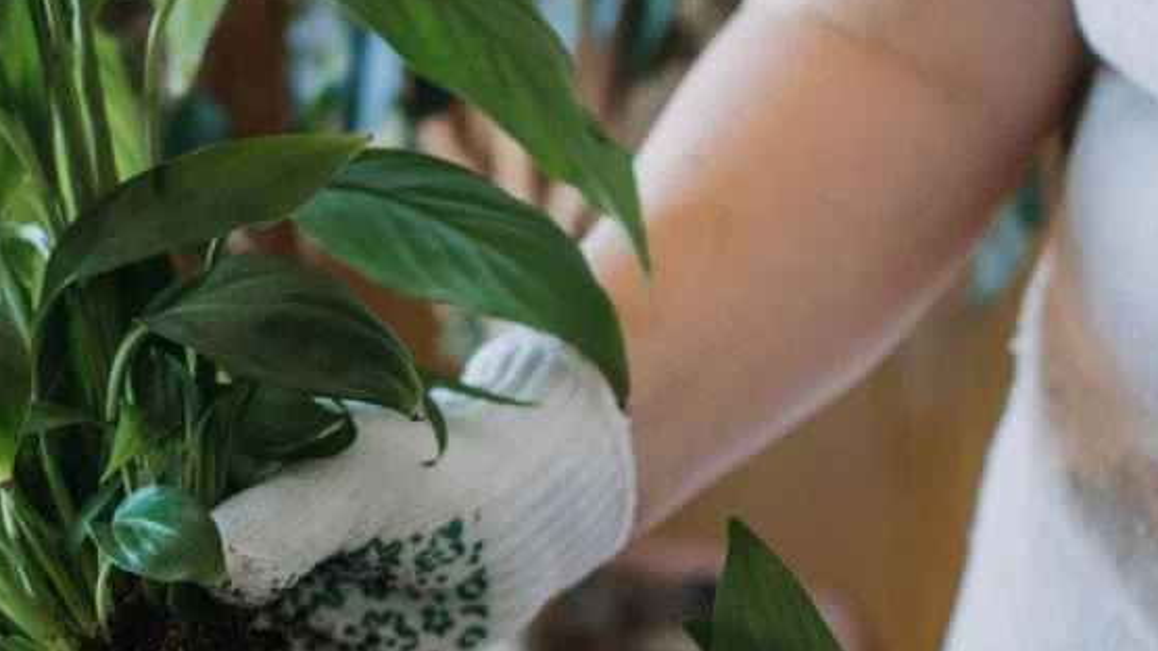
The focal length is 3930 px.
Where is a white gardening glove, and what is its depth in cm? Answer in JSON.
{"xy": [441, 520], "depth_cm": 110.4}
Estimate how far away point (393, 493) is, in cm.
108.8
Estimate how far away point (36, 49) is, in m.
1.00
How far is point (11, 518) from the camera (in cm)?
100.9
